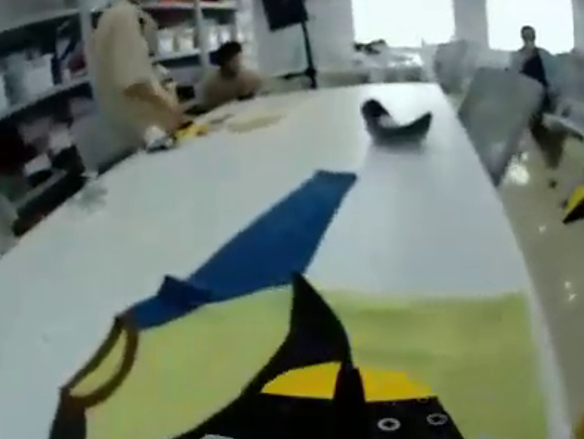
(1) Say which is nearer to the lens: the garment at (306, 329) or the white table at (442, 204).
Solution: the garment
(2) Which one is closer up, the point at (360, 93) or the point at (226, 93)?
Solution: the point at (360, 93)
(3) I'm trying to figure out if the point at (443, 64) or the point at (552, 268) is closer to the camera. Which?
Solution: the point at (552, 268)
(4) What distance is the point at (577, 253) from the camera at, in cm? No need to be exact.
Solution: 141 centimetres
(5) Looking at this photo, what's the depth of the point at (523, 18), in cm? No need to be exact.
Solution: 327 centimetres
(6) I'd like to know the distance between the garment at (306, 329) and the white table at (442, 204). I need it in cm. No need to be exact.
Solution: 29 centimetres
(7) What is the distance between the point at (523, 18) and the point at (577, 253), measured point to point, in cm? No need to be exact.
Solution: 435 centimetres
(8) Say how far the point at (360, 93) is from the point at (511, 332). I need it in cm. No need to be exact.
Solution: 135 centimetres
